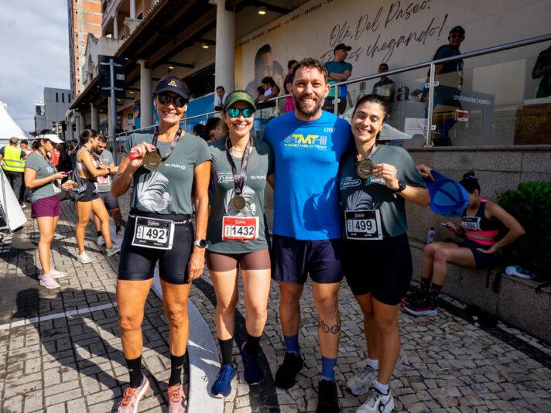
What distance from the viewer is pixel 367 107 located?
7.59ft

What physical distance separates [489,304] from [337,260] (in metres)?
2.55

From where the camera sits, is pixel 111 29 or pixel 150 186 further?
pixel 111 29

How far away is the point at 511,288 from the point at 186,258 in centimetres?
338

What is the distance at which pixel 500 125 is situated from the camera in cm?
431

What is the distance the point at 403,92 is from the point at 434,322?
3295 mm

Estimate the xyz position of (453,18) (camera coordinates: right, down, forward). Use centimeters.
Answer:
(382, -406, 754)

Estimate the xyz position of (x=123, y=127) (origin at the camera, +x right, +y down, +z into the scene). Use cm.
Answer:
(-1410, -734, 3154)

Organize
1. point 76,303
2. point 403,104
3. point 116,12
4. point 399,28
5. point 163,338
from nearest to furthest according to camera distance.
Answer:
point 163,338 → point 76,303 → point 403,104 → point 399,28 → point 116,12

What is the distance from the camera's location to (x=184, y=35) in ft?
48.5

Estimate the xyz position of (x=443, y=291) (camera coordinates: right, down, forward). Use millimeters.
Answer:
(2171, 1101, 4538)

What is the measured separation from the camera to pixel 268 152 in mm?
2562

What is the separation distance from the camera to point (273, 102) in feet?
23.4

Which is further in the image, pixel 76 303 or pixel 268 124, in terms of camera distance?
pixel 76 303

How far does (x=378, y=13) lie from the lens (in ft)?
30.0

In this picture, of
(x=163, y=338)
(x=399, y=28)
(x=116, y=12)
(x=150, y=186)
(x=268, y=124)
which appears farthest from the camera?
(x=116, y=12)

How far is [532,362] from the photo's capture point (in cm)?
306

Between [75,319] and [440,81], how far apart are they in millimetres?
5502

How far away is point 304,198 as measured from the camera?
244 cm

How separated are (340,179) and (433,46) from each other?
721 centimetres

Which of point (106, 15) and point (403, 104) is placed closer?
point (403, 104)

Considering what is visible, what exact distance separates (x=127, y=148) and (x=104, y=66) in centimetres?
752

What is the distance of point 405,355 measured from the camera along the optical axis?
3123 mm
